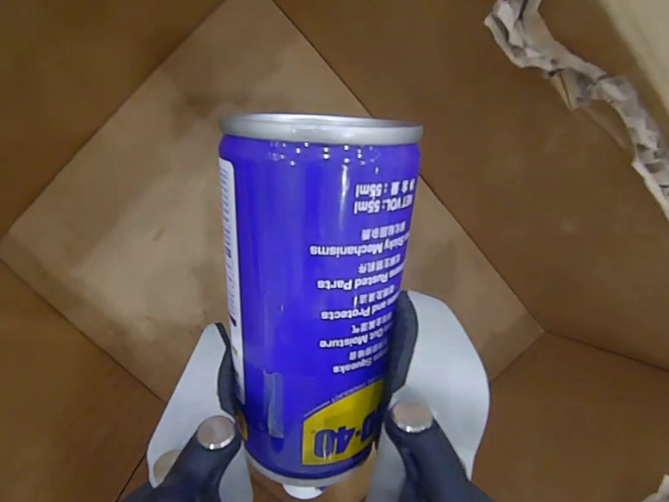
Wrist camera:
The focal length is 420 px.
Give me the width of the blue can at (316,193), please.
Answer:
1.5 inches
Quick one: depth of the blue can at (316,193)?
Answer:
3.0 inches
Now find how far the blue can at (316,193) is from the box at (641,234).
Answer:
5.2 inches
